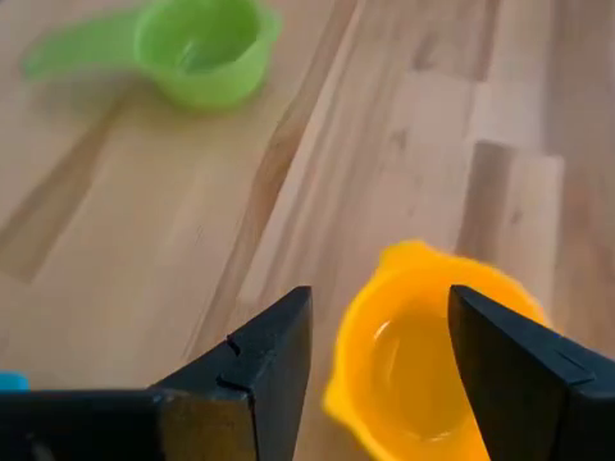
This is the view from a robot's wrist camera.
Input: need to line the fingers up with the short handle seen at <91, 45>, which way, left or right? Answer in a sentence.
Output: Relative to my fingers, the short handle seen at <91, 45> is on my left.
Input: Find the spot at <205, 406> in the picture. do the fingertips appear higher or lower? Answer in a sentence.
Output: The fingertips are higher in the picture.
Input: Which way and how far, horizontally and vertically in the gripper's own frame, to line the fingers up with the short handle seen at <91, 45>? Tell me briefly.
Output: It's 14.1cm to the left and 7.1cm up.
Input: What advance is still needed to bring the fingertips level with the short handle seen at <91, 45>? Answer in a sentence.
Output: The approach-axis offset between the TCP and the short handle seen at <91, 45> is 13.4cm.
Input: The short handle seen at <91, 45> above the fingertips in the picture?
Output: Yes.
